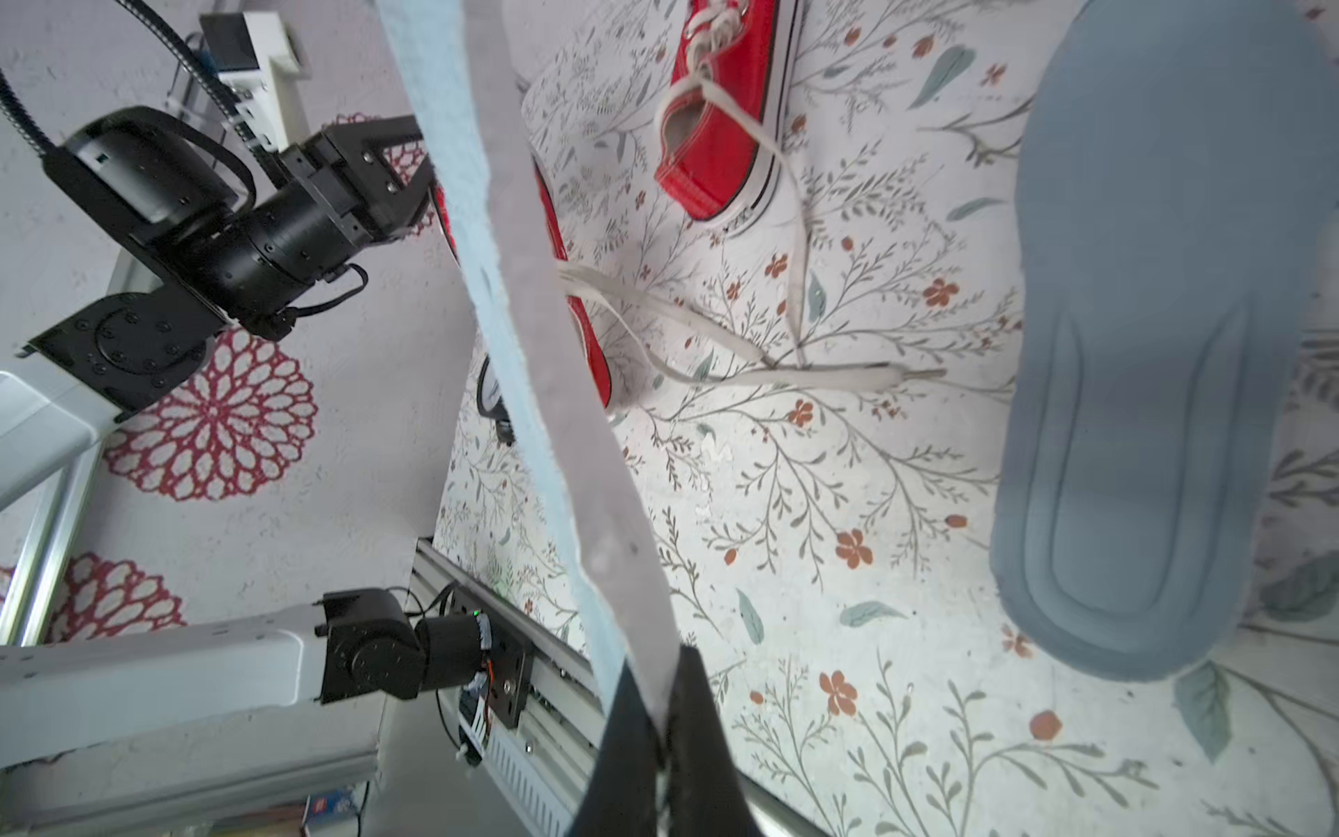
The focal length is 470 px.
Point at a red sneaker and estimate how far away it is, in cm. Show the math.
Pixel: (718, 172)
Edges: (661, 103), (782, 118)
Apparent size = sqrt((782 - 661)^2 + (118 - 103)^2) = 122 px
Actual size: about 8.5 cm
Distance = focal length * actual size / apparent size = 470 * 8.5 / 122 = 32.7 cm
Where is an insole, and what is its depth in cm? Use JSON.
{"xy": [1178, 161], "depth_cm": 17.3}
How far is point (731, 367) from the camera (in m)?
0.32
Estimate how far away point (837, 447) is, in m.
0.25
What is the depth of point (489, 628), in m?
0.47
